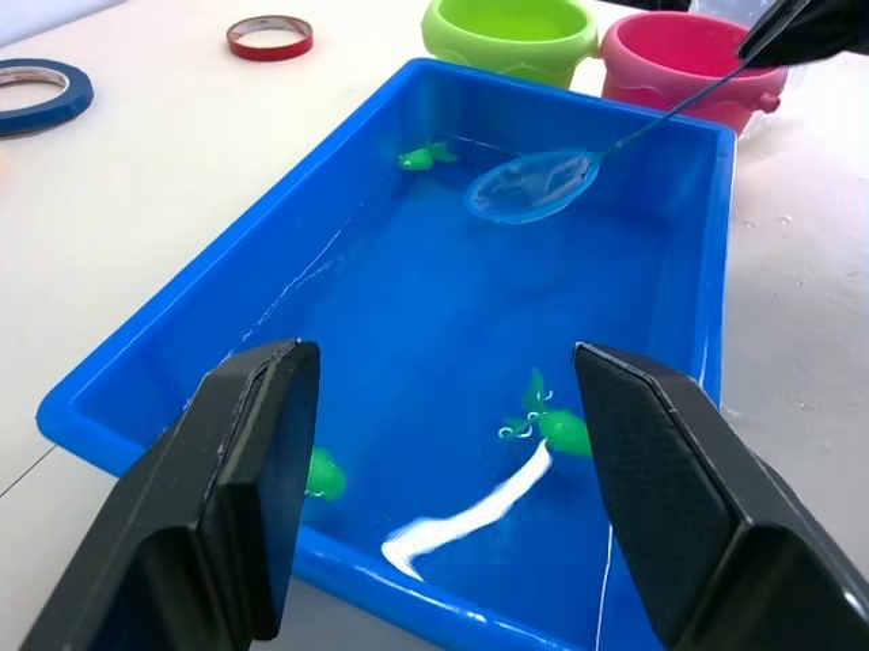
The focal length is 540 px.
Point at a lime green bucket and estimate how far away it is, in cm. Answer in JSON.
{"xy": [498, 46], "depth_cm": 35.0}
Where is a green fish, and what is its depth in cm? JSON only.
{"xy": [421, 159], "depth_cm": 34.3}
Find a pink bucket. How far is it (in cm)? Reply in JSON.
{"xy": [646, 68], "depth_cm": 32.6}
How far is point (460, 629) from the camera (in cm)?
12.0
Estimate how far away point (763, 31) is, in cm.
24.2
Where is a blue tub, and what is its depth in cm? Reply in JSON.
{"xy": [432, 308], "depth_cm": 26.7}
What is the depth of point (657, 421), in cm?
6.7
